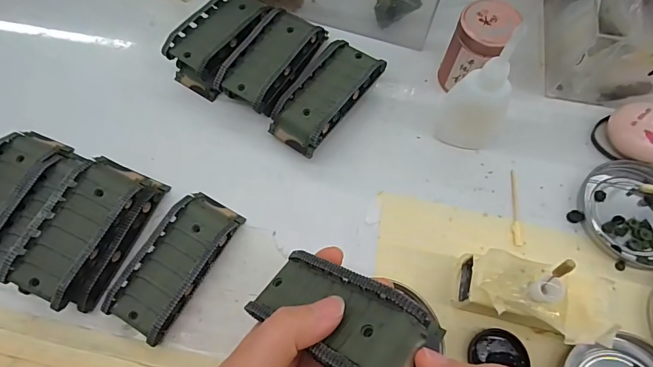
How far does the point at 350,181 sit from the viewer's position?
30.0 cm

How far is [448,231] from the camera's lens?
28.5 centimetres

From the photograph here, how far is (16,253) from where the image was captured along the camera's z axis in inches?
9.73

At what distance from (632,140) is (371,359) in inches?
10.45

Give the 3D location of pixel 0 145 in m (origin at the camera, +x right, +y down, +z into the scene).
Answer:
(-0.245, -0.028, 0.296)

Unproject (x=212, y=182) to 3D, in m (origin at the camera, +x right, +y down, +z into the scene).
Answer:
(-0.087, -0.001, 0.304)

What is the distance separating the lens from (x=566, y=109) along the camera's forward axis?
0.328 meters

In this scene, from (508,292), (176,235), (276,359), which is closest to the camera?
(276,359)

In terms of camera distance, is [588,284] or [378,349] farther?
[588,284]

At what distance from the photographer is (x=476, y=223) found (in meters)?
0.288

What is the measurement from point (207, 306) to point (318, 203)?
4.09 inches

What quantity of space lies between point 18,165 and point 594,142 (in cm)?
44.2

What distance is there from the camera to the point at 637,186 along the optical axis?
297 mm

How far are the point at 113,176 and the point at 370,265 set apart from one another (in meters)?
0.190

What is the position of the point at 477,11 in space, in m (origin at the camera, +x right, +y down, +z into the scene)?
(0.108, -0.123, 0.284)

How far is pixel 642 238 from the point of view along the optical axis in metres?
0.280

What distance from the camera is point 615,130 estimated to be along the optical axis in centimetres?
30.4

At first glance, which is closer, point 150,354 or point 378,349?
point 378,349

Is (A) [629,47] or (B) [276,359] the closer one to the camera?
(B) [276,359]

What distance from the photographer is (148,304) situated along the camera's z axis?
0.255m

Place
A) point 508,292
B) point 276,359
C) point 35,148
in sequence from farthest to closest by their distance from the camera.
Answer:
point 35,148, point 508,292, point 276,359

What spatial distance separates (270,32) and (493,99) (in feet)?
0.590

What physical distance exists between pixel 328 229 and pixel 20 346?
21.2cm
